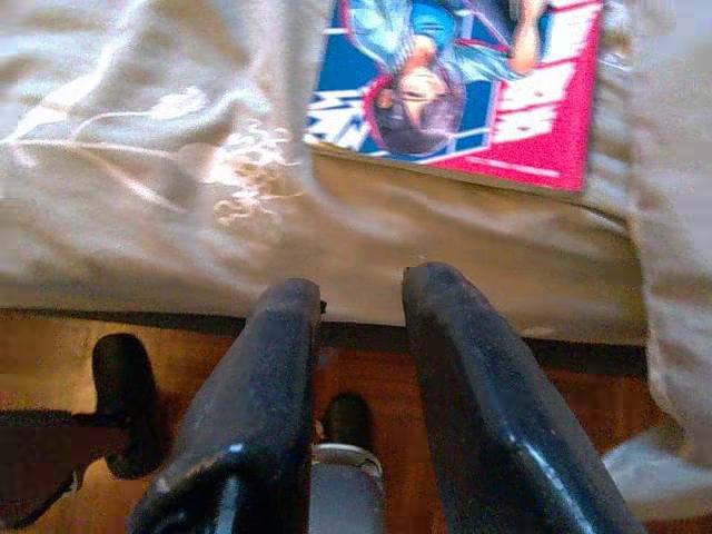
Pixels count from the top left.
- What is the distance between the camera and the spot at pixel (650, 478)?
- 8.7 in
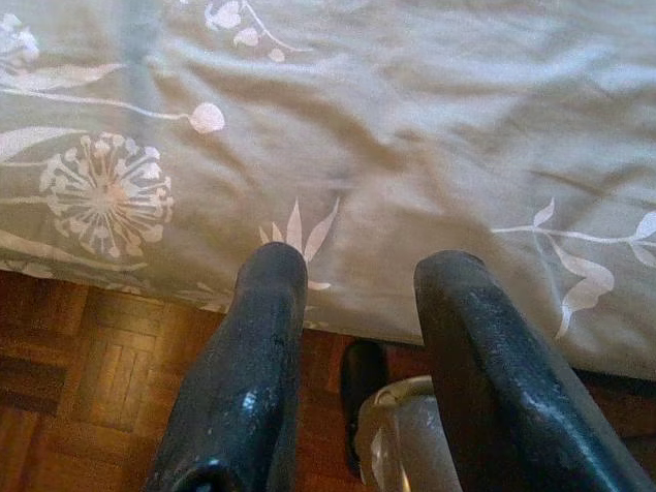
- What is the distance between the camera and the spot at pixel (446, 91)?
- 10.3 in
